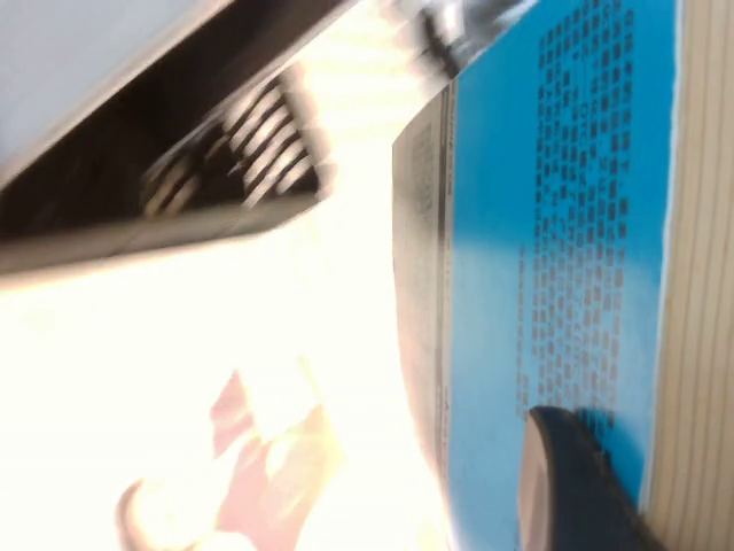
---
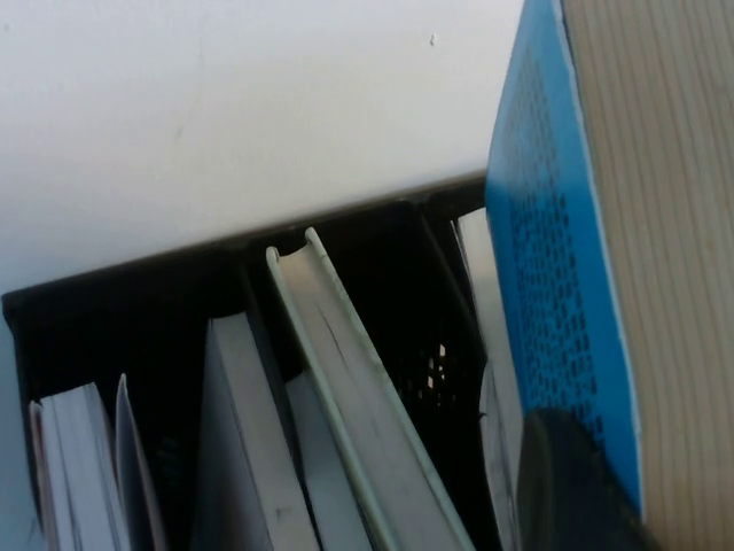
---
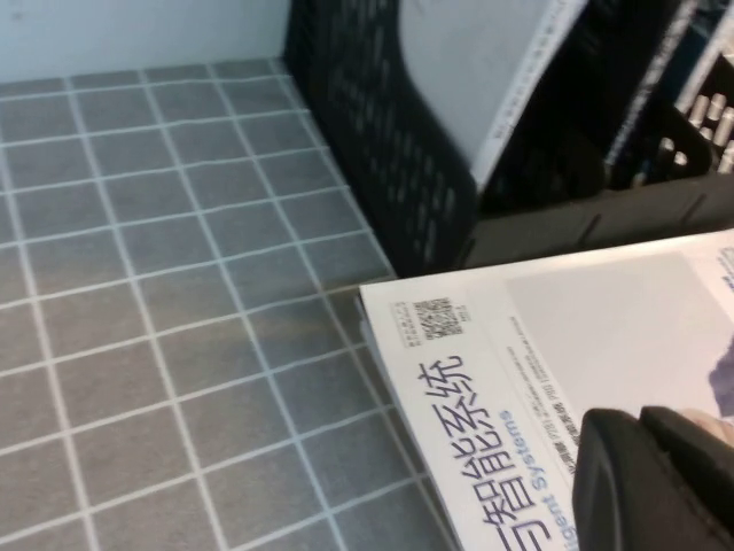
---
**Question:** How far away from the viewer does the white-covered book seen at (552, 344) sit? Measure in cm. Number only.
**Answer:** 36.1

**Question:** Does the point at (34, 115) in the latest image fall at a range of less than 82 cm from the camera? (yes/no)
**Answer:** yes

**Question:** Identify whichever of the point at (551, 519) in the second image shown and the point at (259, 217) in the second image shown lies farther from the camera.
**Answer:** point at (259, 217) in the second image shown

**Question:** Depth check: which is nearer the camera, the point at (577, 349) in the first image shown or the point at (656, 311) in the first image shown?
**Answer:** point at (656, 311) in the first image shown

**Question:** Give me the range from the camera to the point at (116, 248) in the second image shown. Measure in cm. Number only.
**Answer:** 29.3

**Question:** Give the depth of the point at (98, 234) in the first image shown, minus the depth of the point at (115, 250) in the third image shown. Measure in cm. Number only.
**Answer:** -8.1

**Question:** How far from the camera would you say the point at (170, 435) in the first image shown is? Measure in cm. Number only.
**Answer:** 36.5

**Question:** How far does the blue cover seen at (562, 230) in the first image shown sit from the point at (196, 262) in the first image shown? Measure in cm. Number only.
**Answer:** 32.3

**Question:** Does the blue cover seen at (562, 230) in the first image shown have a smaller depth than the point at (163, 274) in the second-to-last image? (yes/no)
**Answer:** yes

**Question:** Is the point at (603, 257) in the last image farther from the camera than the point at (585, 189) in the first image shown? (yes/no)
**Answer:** yes

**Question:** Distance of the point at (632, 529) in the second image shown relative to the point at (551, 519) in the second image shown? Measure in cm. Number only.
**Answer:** 0.8

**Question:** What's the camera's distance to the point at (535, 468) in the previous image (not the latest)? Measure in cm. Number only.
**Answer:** 9.6

